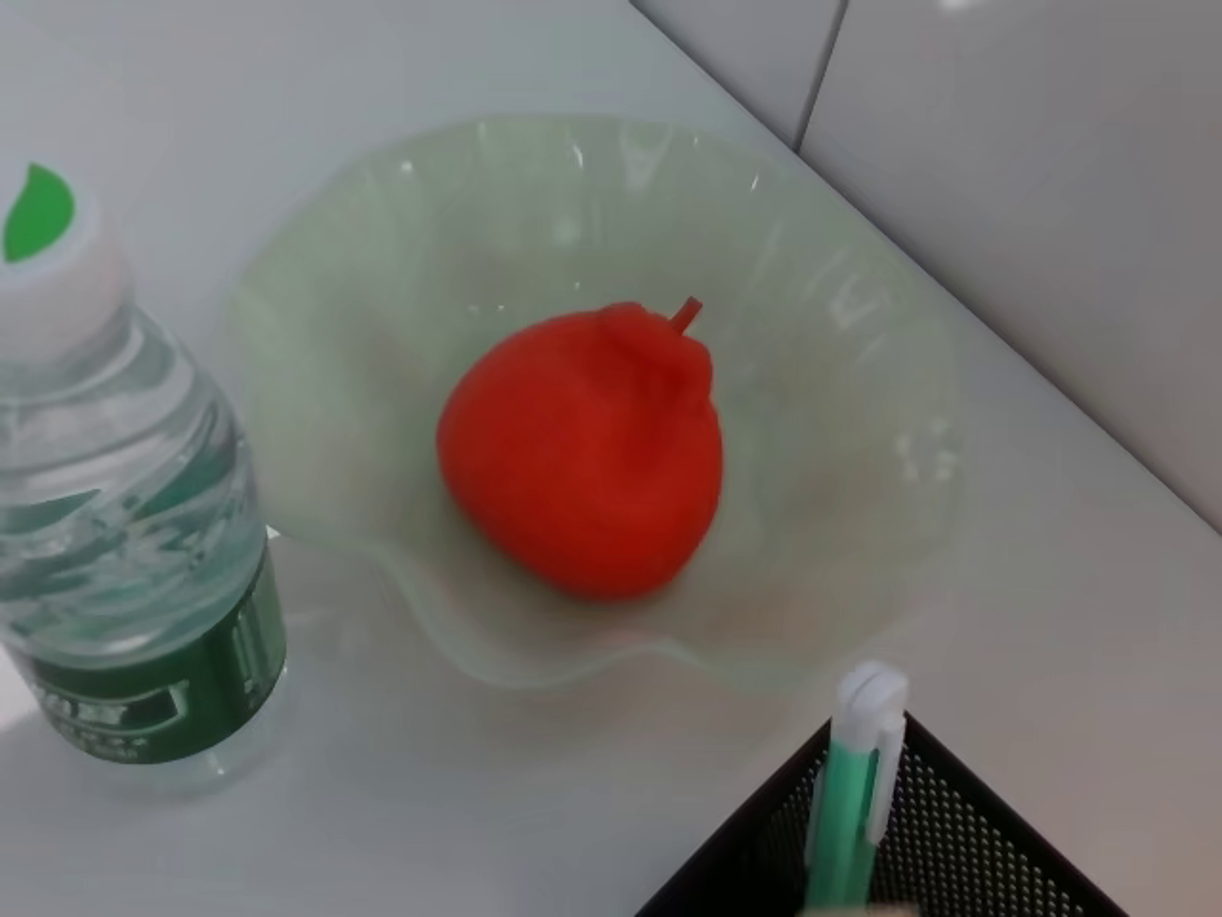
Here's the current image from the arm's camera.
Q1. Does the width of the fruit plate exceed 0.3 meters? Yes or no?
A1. No

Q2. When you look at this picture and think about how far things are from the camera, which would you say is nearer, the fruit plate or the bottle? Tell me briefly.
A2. Going with the bottle.

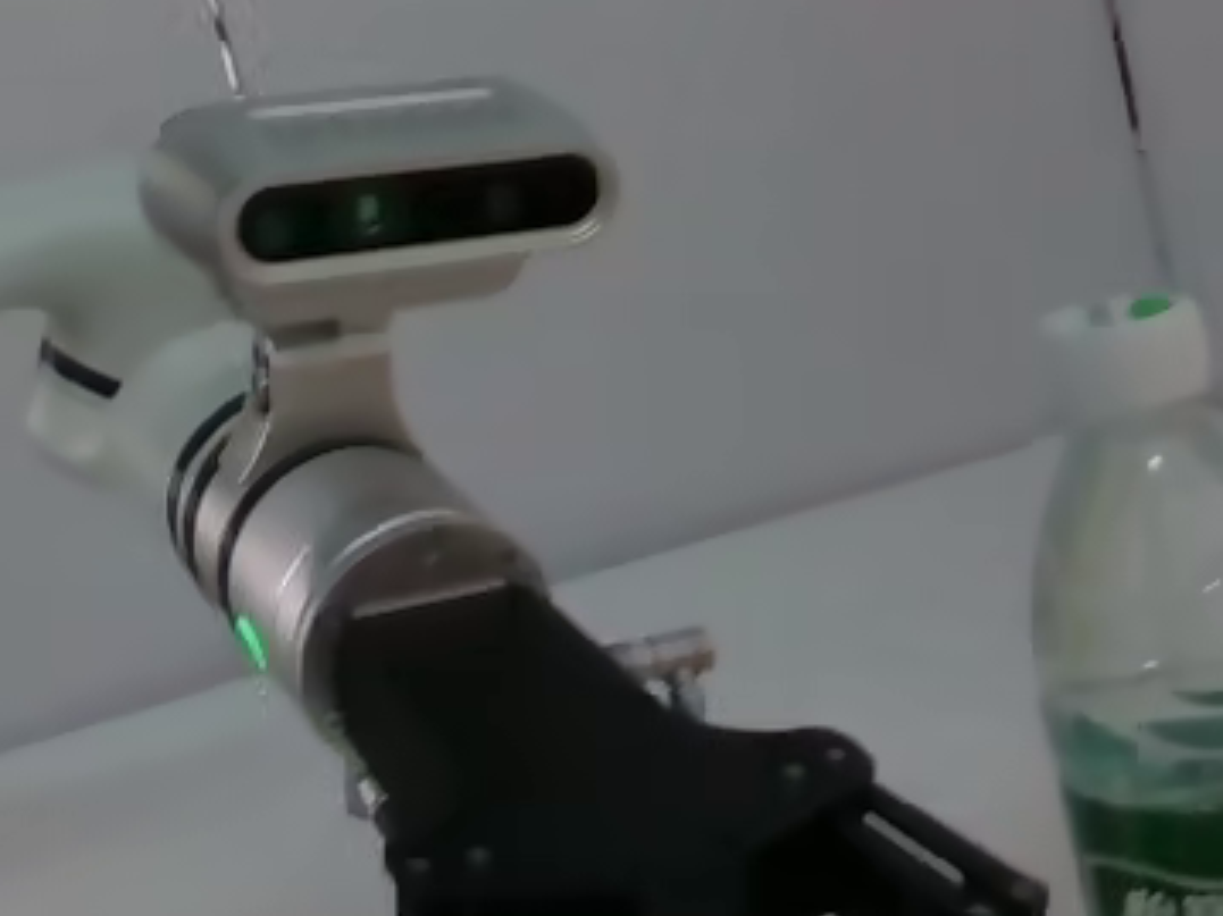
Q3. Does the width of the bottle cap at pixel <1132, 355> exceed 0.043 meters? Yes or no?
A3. No

